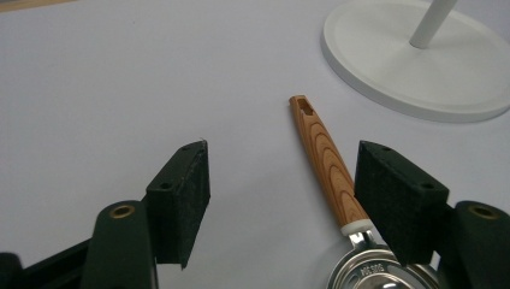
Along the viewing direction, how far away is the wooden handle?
Approx. 7.1 inches

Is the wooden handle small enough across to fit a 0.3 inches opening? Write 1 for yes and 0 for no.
0

